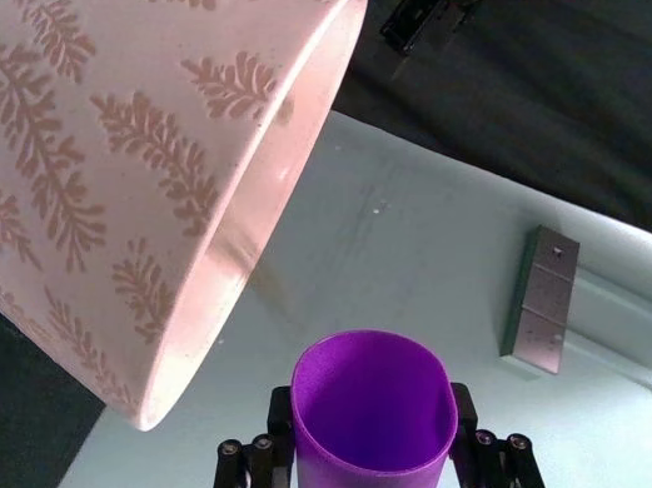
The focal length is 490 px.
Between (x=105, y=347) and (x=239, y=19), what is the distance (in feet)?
0.212

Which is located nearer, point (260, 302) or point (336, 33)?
point (336, 33)

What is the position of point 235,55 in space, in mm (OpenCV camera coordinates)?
(-16, -33, 85)

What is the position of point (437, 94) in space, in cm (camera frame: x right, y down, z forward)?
(20.1, -27.0, 87.5)

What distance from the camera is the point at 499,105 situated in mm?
872

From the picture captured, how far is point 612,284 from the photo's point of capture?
0.944 metres

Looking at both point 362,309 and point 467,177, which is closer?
point 362,309

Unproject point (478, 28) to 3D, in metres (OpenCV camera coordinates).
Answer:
(0.254, -0.360, 0.798)

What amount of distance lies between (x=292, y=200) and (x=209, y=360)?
0.303 m

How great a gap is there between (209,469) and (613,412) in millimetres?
679

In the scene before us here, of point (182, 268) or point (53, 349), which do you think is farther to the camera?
point (53, 349)

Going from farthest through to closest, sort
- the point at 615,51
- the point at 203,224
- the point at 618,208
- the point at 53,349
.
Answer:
the point at 618,208 → the point at 615,51 → the point at 53,349 → the point at 203,224

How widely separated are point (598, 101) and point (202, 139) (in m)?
0.898

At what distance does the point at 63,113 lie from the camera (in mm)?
84

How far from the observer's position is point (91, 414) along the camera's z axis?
0.389 metres

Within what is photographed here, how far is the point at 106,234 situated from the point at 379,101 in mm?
821

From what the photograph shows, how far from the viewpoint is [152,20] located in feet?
0.290

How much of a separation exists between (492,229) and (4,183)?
929 millimetres

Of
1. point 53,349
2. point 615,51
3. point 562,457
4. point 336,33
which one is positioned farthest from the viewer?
point 562,457

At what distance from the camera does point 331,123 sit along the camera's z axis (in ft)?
3.107

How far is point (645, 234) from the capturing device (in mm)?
946

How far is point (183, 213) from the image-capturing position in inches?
3.14

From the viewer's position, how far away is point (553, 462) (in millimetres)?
800
